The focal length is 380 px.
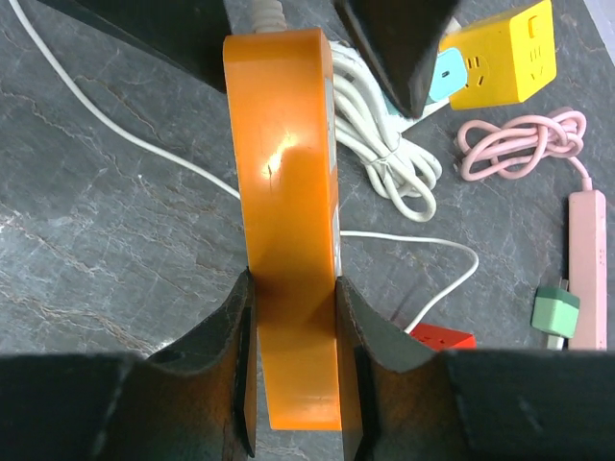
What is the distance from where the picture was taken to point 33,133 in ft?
0.677

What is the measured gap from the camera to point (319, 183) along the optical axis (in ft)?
0.410

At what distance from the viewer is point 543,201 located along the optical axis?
1.383ft

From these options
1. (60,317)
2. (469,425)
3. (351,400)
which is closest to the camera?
(469,425)

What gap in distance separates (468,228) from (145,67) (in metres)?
0.305

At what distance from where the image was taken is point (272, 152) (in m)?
0.123

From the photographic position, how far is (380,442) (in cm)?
6.4

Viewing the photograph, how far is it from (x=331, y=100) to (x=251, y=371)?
0.089m

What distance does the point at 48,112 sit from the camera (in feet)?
0.689

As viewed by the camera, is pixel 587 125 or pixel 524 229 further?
pixel 587 125

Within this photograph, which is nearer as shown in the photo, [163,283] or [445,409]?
[445,409]

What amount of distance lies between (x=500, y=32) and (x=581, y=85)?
310mm

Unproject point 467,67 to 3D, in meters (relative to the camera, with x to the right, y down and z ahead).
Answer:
(0.126, -0.128, 0.290)

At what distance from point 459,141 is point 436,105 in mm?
53

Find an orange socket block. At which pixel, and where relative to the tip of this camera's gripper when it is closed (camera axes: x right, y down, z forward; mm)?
[283, 192], offset (-5, -34, -22)

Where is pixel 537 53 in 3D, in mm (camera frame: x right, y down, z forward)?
(173, -133, 277)

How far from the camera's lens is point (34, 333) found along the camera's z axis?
0.202 metres

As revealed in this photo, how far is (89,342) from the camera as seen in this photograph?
213mm
